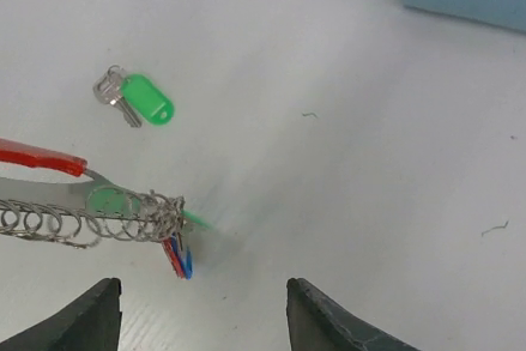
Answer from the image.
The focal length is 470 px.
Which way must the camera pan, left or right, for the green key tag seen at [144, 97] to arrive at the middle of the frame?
left

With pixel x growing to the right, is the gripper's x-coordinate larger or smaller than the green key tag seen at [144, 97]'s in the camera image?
larger

